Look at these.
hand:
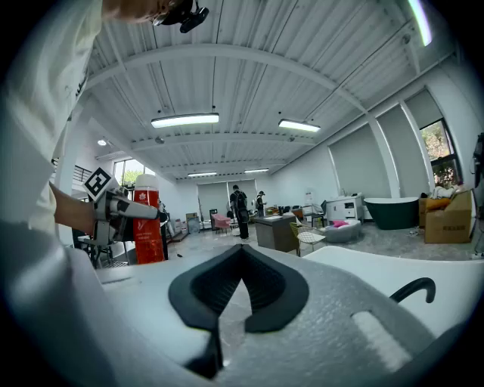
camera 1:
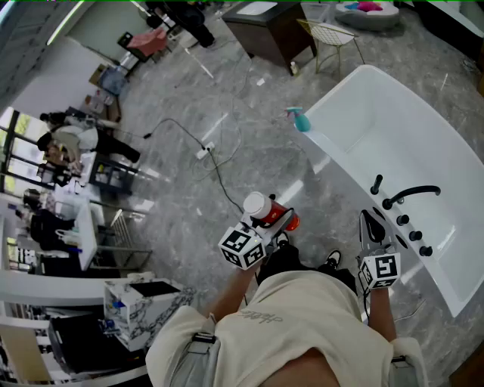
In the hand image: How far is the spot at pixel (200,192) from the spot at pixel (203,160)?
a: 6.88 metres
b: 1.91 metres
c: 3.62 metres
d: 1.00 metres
b
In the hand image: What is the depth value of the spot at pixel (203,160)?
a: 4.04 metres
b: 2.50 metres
a
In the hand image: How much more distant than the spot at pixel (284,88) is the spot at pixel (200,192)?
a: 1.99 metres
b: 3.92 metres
b
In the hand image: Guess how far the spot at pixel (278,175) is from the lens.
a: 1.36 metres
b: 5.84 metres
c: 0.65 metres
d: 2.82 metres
b
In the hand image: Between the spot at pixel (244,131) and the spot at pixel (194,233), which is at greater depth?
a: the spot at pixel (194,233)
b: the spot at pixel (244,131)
a
